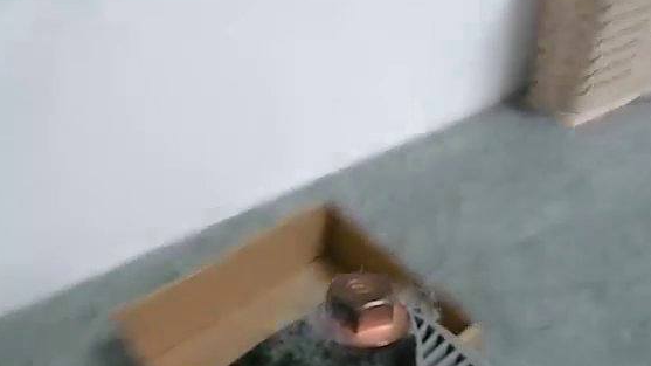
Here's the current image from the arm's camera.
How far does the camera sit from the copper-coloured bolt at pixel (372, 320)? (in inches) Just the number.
4.5
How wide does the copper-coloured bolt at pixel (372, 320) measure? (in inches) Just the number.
0.6
